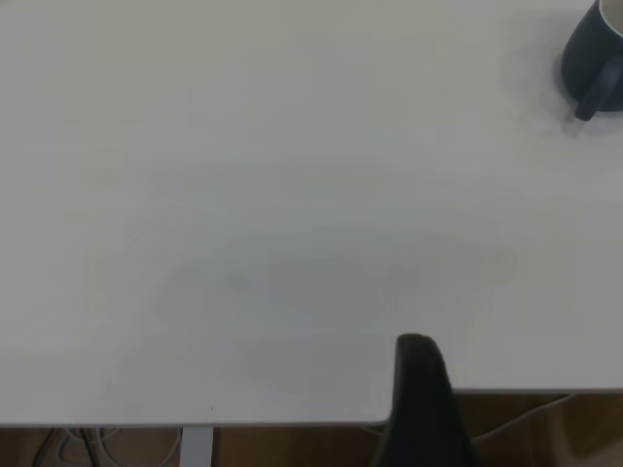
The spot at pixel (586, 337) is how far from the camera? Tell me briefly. The distance between the lens and the spot at pixel (586, 337) is 49 centimeters.
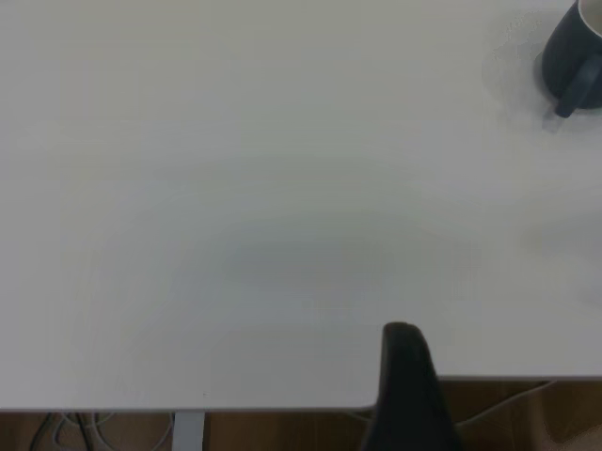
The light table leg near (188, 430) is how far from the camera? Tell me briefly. The distance between the lens and the light table leg near (188, 430) is 59 centimeters.
